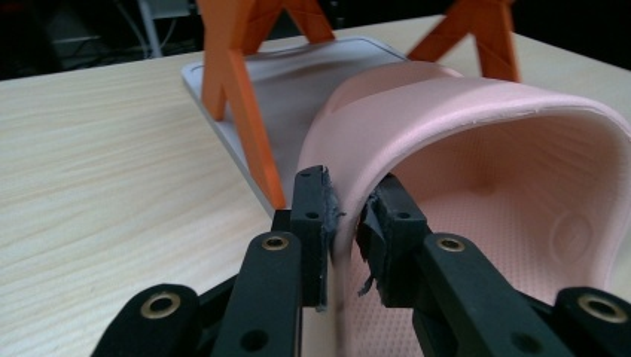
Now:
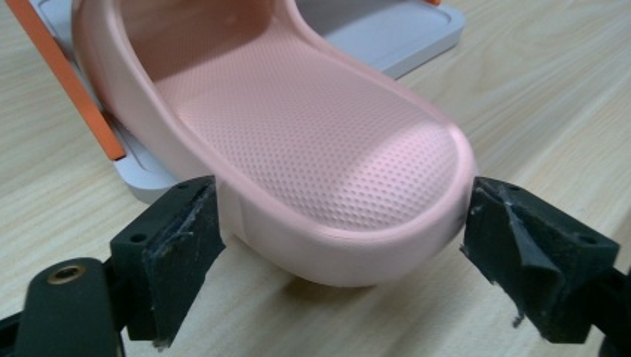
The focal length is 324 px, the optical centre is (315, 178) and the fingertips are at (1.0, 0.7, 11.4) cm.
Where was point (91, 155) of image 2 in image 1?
[246, 201]
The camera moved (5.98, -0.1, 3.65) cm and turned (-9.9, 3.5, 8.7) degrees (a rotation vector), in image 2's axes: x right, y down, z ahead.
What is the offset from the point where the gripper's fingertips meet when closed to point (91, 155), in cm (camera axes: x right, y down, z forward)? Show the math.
In image 1: (246, 201)
Lens distortion: small
Without the rotation = (246, 201) rotated by (9.9, -3.5, -8.7) degrees = (225, 157)
Shift in x = 225 - 91 = 134 px
Pixels from centre = 225 - 315 = -90 px
Depth = (focal length * move right - pixels from centre * move ahead) / shift = (324 * 5.98 - (-90) * 3.65) / 134 = (1937.52 - (-328.5)) / 134 = 2266.02 / 134 = 16.9 cm
Right of the camera = (x - centre x) * depth / focal length = (91 - 315) * 16.9 / 324 = -11.7 cm
Down from the camera = (y - centre y) * depth / focal length = (155 - 178) * 16.9 / 324 = -1.2 cm
Offset = (right, down, depth) - fingertips = (-11.7, -1.2, 16.9) - (1.0, 0.7, 11.4) = (-12.7, -1.9, 5.5) cm
If I closed now, would that point be between the fingertips? no
